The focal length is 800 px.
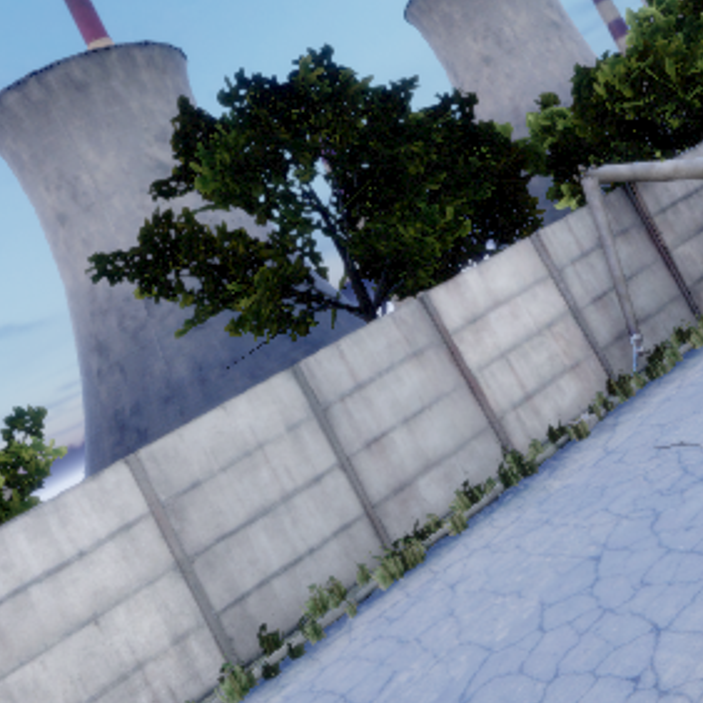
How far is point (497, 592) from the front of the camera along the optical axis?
1078 cm

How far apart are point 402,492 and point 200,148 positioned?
26.3ft

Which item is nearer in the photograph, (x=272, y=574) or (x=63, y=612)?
(x=63, y=612)

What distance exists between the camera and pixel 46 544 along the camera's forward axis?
1334 centimetres

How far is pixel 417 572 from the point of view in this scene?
13.4 m

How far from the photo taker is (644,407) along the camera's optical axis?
14403mm

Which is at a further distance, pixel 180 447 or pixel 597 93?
pixel 597 93

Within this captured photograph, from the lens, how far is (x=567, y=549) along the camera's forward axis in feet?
35.0

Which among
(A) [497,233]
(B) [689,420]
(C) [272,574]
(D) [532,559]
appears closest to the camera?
(D) [532,559]

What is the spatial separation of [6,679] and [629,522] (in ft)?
29.1

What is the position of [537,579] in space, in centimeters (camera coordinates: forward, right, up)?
(1039, 238, -276)

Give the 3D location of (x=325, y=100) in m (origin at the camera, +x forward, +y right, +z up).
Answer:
(15.66, -0.51, 5.05)

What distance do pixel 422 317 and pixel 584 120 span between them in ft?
33.1

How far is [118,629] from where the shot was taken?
13494 millimetres

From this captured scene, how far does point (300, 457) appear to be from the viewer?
47.7 ft

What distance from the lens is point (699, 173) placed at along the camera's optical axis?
16.6 meters

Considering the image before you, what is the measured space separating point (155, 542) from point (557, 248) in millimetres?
9303

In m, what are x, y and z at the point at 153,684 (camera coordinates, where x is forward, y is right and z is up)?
(13.54, -2.73, -4.69)

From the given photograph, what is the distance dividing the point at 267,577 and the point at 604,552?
6148 mm

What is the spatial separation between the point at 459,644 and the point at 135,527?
5.86m

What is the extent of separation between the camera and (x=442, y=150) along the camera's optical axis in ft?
59.2

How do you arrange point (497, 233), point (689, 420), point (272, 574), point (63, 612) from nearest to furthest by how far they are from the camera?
point (689, 420)
point (63, 612)
point (272, 574)
point (497, 233)

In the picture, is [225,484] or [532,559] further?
[225,484]
